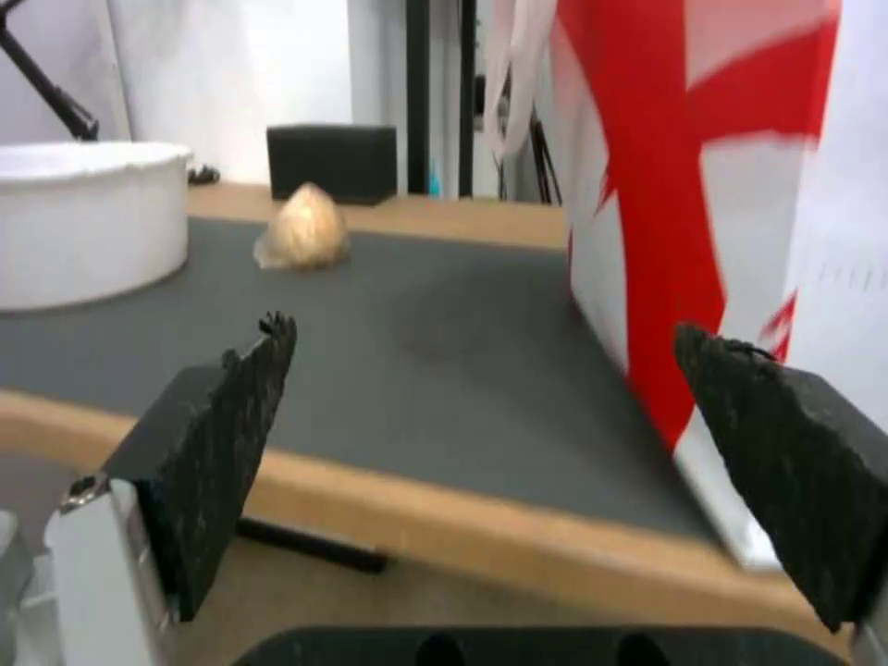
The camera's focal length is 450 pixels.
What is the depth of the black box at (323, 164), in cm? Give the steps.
Physical size ≈ 22.4 cm
Endpoints: (269, 164), (396, 164)
Size in the image = 396 − 269 = 127 px
Distance from the camera = focal length × physical size ÷ size in the image = 450 × 22.4 ÷ 127 = 79.4 cm
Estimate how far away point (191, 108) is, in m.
0.960
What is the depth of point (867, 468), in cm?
7.1
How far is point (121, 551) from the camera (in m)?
0.062
